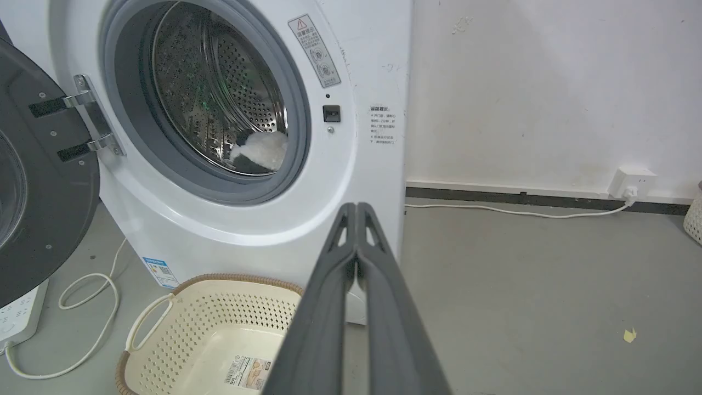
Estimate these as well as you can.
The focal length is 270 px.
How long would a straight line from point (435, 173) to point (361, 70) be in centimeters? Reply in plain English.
That's roughly 70.3 centimetres.

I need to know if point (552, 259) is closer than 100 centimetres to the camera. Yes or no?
yes

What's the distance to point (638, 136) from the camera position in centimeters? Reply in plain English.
Approximately 71.9 centimetres.

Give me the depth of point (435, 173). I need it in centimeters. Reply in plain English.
Somewhere near 93.2 centimetres.

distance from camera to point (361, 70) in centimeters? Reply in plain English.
Close to 29.3 centimetres.

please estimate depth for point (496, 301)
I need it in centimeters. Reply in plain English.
Roughly 62.9 centimetres.

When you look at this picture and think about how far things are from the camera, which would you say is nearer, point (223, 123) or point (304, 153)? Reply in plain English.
Point (304, 153) is the nearer one.

